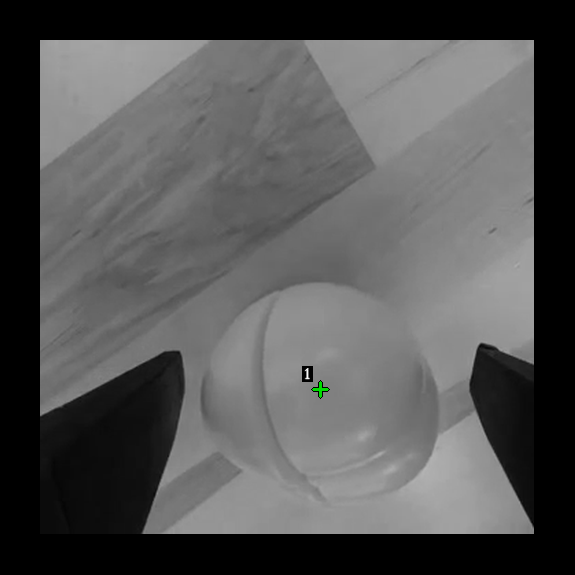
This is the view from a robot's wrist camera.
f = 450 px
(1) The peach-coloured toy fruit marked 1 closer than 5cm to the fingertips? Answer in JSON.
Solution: {"result": true}
